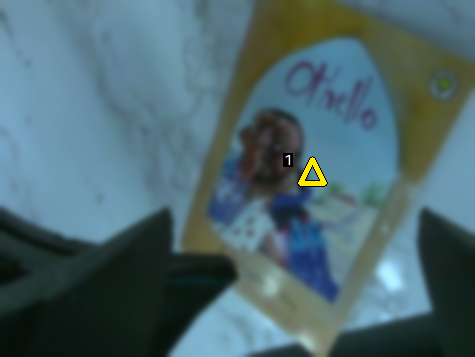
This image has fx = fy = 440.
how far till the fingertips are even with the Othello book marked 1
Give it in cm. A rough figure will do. 8
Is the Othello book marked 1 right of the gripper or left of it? right
